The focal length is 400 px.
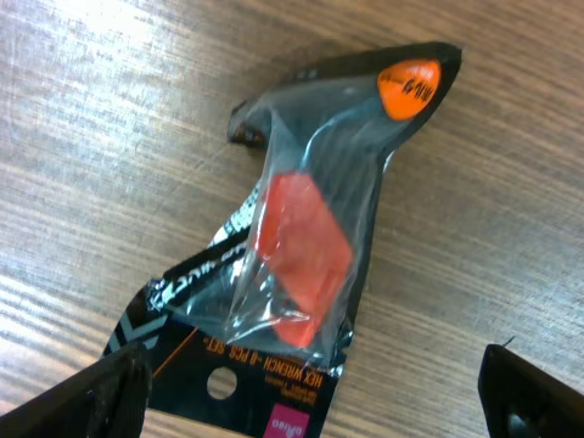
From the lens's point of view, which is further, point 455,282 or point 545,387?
point 455,282

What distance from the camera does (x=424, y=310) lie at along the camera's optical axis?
0.144 metres

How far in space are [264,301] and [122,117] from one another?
0.268 feet

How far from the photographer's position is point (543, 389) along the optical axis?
0.067 metres

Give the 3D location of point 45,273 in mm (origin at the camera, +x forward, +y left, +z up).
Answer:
(147, 89, -20)

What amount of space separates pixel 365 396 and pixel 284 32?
5.34 inches

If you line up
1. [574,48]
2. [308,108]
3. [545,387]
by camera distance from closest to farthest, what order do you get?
[545,387]
[308,108]
[574,48]

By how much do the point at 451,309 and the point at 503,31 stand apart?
0.102m

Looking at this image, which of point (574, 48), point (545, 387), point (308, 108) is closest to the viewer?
point (545, 387)

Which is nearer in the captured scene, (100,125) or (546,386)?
(546,386)

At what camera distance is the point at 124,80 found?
14.0 centimetres

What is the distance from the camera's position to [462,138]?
0.138m

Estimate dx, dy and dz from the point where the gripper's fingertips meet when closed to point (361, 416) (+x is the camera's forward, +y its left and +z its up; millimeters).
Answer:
(54, -21, -41)

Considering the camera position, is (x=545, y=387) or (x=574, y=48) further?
(x=574, y=48)

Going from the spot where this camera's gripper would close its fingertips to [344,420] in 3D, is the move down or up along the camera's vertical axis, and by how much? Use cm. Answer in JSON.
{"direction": "down", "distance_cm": 4.2}

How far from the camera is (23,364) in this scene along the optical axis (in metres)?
0.151

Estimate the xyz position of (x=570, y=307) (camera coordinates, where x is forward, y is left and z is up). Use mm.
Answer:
(142, -105, -33)

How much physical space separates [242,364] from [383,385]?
5.4 cm

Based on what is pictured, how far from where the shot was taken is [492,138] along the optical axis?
13.7cm

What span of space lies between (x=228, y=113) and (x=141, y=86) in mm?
31

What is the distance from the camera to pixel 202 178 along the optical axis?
142 mm

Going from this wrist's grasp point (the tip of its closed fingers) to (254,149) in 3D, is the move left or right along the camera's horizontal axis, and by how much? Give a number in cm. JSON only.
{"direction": "left", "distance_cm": 1.8}

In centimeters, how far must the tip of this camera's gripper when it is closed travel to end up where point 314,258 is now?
3.1

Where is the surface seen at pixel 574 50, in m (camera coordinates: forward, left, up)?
(0.134, -0.101, 0.060)

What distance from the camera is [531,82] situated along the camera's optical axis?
13.5cm

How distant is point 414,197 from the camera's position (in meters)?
0.140
